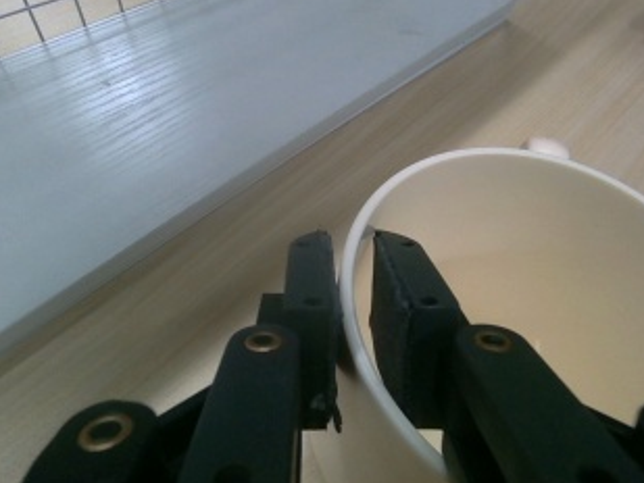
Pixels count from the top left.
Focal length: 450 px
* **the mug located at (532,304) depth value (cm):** 17.3
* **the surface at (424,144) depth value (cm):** 24.7
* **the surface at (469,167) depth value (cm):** 14.2
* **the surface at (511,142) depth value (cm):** 25.3
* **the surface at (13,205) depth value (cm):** 18.1
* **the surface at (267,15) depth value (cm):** 28.2
